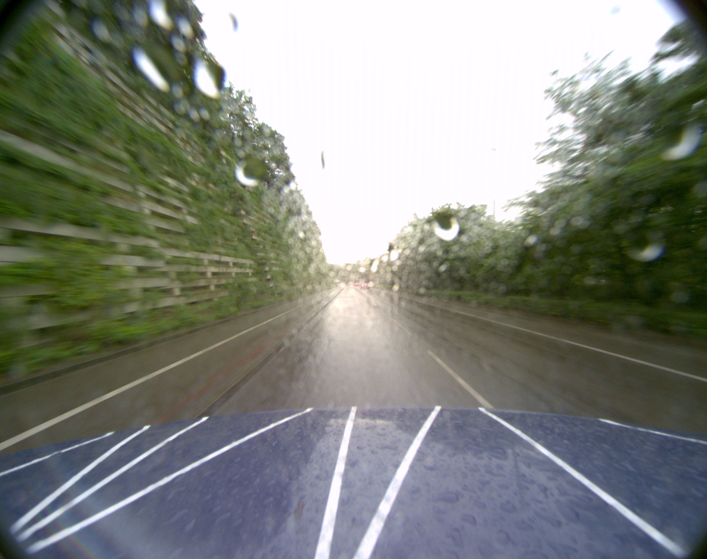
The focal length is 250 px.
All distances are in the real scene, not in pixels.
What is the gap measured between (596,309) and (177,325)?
38.2 ft

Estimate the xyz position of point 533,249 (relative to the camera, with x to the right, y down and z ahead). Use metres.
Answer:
(8.68, -1.60, 12.07)

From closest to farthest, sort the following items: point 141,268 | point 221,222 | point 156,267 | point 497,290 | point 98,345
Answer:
point 98,345 → point 141,268 → point 156,267 → point 497,290 → point 221,222

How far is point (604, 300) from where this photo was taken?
8253mm

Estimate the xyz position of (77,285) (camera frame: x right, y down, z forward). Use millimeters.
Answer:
(-5582, 63, 4994)

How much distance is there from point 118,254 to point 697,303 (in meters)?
14.8

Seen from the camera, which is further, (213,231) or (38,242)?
(213,231)

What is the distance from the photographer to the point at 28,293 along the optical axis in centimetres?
431

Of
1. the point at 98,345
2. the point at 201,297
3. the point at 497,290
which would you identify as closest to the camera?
the point at 98,345

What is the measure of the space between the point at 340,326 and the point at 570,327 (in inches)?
274

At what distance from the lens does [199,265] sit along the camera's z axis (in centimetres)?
1079

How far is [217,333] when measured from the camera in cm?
749

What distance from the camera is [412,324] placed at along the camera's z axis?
909 cm

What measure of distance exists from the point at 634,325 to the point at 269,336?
8970 millimetres

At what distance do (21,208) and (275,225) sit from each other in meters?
21.7

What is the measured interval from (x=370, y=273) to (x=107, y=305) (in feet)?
235

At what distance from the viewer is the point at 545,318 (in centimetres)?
830

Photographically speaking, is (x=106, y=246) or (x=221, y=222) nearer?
(x=106, y=246)

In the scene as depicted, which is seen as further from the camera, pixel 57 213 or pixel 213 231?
pixel 213 231

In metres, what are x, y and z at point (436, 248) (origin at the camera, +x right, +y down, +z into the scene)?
(6.39, -2.65, 19.51)

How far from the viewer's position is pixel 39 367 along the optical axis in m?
3.75

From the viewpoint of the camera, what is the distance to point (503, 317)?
957 cm

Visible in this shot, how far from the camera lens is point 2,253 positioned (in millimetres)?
4227
